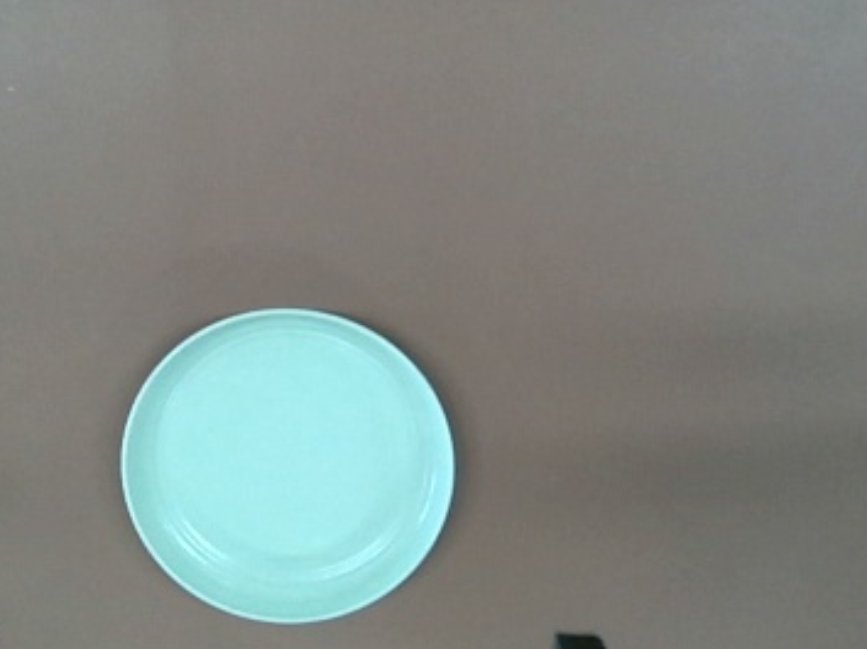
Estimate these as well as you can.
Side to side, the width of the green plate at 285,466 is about 0.20 meters.
